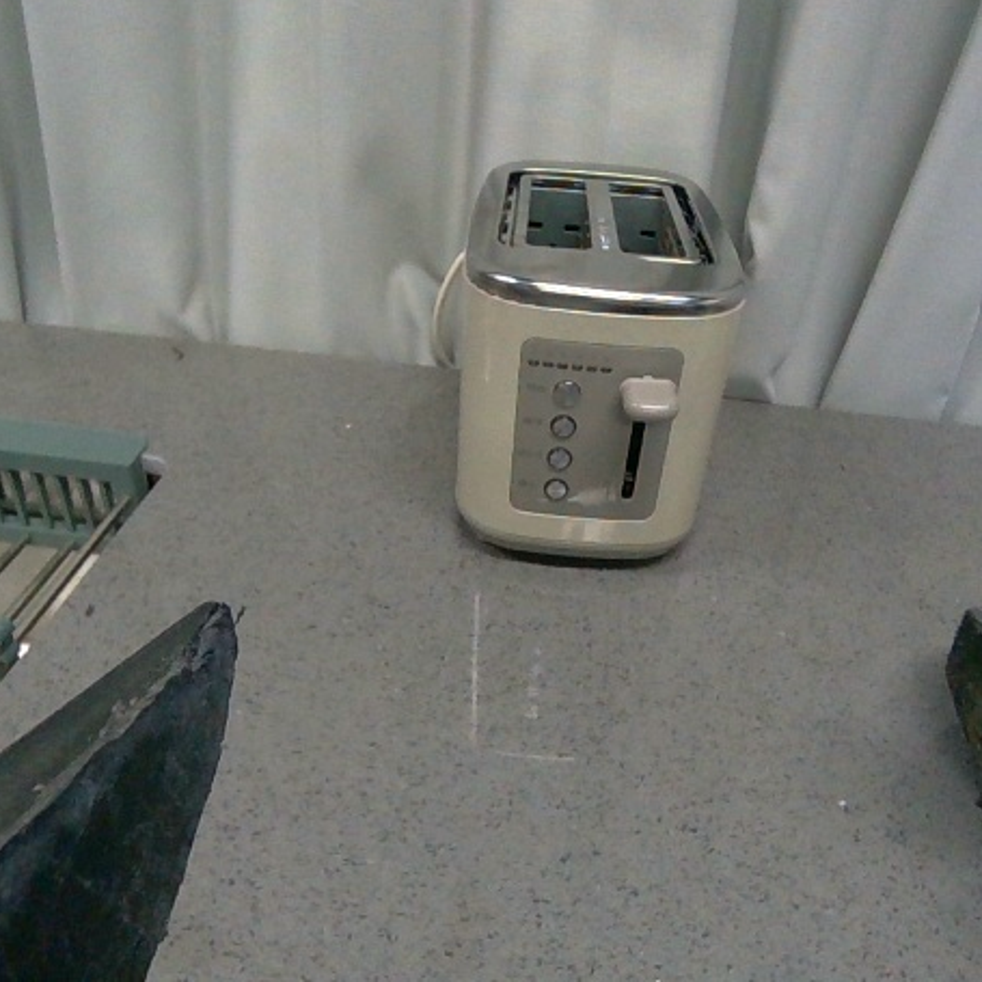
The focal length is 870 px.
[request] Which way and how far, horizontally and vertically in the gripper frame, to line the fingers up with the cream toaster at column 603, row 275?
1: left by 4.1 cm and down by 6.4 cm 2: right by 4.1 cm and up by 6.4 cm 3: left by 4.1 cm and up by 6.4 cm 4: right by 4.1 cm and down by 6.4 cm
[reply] 4
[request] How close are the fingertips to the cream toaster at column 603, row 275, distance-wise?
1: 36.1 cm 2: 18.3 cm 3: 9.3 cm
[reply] 1
